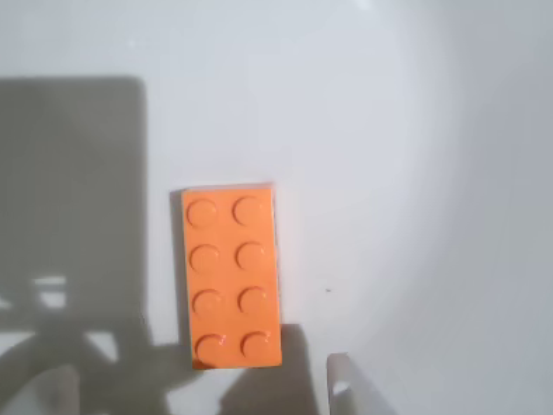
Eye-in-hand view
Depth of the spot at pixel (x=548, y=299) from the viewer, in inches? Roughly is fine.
4 inches
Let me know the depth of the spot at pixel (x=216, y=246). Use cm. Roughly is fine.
10 centimetres
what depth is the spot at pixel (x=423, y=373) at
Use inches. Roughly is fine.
4 inches
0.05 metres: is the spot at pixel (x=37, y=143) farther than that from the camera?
yes
